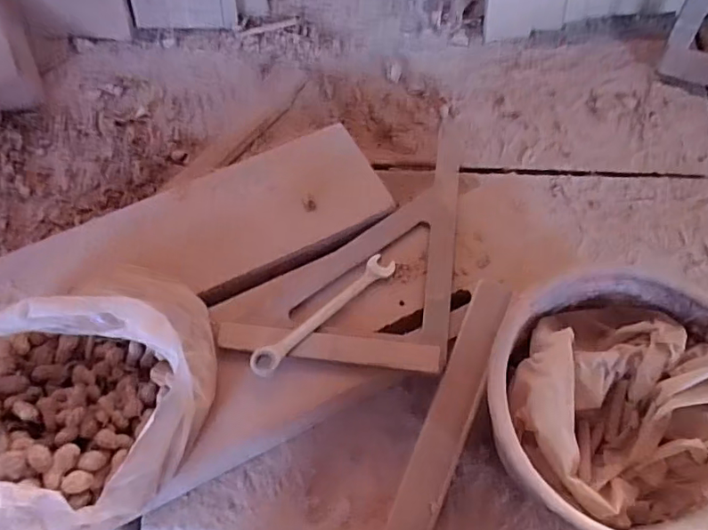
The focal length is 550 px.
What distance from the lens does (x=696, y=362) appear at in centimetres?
44.7

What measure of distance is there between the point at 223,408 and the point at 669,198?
2.039ft

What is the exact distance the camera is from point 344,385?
54.6 cm

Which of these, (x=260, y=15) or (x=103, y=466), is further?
(x=260, y=15)

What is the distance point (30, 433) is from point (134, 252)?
20.5 cm

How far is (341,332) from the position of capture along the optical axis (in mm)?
559

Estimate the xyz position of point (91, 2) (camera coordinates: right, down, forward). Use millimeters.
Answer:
(-399, -399, 856)

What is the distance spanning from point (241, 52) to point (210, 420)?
1.946 feet

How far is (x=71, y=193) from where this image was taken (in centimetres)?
76.8

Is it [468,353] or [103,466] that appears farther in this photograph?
[468,353]

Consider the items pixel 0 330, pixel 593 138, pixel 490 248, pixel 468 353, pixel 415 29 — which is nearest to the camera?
pixel 0 330

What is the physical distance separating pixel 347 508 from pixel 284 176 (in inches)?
14.84

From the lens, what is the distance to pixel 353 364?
0.544 metres

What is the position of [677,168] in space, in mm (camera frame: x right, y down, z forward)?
(444, -132, 743)

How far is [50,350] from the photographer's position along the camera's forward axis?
55.3 cm

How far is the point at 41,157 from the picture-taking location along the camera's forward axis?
79.5 cm

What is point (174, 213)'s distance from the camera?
2.066 feet

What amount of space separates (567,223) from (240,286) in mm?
430

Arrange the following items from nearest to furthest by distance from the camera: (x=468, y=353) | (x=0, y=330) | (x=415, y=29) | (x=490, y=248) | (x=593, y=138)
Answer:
(x=0, y=330), (x=468, y=353), (x=490, y=248), (x=593, y=138), (x=415, y=29)

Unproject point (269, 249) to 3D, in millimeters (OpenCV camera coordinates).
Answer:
(-94, -17, 609)

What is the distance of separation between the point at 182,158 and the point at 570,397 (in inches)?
23.58

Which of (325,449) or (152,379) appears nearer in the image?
(152,379)

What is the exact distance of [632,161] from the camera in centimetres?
75.3
